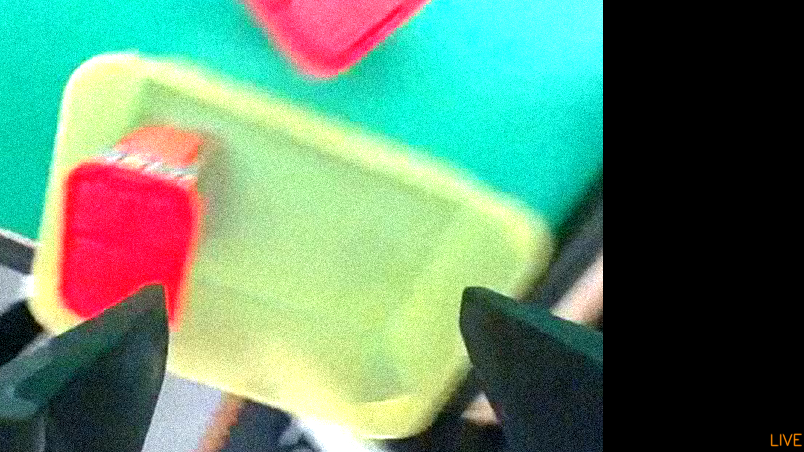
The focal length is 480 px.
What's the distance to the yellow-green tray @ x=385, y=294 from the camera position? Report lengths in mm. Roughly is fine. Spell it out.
two hundred sixty-two millimetres
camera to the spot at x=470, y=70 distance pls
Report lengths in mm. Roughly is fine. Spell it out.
two hundred fifteen millimetres
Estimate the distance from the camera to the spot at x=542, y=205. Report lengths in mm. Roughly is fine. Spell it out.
two hundred forty-one millimetres
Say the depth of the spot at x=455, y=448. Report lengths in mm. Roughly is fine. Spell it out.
two hundred forty millimetres
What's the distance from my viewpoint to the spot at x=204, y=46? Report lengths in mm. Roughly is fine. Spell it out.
two hundred fourteen millimetres
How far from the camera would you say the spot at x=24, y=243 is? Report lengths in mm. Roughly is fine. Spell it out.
two hundred sixty-three millimetres
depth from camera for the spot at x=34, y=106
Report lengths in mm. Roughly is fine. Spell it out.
two hundred twenty-eight millimetres
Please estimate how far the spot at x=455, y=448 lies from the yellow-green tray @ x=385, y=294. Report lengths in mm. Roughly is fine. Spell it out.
eighty-three millimetres
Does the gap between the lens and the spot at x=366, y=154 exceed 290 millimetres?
nope
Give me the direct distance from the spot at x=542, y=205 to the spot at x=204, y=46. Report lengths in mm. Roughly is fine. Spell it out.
one hundred eighty millimetres
